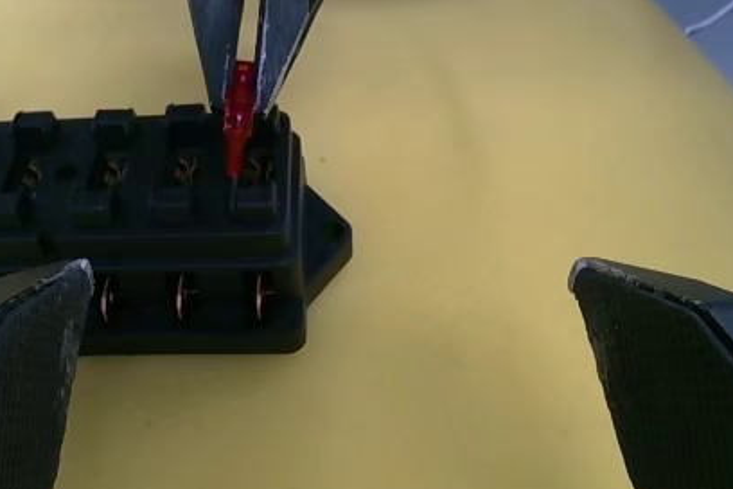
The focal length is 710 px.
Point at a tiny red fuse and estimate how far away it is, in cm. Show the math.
Location: (239, 94)
Edges: (231, 176), (245, 62)
Span in the image = √((245 - 231)² + (176 - 62)²) = 115 px
Physical span ≈ 2.2 cm
Distance = focal length · physical span / span in the image = 710 · 2.2 / 115 = 13.6 cm
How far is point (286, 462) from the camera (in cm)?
12.0
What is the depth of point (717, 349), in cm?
7.0
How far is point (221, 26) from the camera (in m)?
0.131
